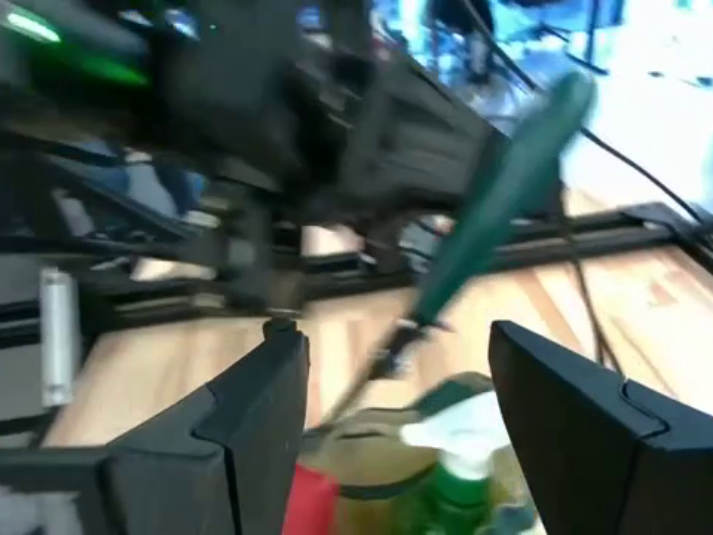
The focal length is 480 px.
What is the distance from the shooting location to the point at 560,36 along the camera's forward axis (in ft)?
14.140

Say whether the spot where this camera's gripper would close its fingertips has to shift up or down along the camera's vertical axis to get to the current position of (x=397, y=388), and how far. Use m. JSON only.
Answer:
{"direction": "down", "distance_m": 0.099}

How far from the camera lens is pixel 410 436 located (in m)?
0.241

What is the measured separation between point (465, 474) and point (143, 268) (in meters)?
0.594

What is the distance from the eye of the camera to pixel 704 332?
1.538ft

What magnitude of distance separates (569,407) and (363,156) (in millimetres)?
106

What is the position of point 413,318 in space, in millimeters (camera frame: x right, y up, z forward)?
(18, -16, 153)

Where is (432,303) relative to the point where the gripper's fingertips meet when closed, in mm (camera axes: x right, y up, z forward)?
(11, 6, 40)

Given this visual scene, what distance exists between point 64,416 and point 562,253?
58.2 centimetres

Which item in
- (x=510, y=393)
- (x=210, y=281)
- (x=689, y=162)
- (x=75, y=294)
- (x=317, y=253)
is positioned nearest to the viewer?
(x=510, y=393)

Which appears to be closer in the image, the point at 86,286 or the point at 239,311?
the point at 239,311

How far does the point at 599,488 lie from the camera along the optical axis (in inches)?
2.65

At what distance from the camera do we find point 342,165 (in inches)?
6.11

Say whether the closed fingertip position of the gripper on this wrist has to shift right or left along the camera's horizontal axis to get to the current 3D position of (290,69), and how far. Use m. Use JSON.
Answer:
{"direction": "left", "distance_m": 0.030}

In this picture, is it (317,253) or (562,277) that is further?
(317,253)

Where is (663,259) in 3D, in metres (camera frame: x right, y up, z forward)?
(0.368, 0.010, 0.571)

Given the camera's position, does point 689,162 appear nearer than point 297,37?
No

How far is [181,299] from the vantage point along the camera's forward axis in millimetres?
612

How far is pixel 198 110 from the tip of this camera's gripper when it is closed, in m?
0.075

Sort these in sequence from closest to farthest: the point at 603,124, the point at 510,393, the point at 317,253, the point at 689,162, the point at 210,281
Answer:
the point at 510,393
the point at 210,281
the point at 317,253
the point at 689,162
the point at 603,124

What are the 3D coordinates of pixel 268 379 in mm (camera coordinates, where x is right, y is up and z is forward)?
(-14, -18, 77)

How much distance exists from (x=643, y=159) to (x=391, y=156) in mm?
2881

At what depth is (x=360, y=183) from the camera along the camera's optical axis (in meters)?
0.158

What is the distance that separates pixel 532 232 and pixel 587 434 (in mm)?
590

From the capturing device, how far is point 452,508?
24.9 cm

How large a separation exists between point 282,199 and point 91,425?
0.421 m

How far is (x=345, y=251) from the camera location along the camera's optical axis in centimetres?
64.1
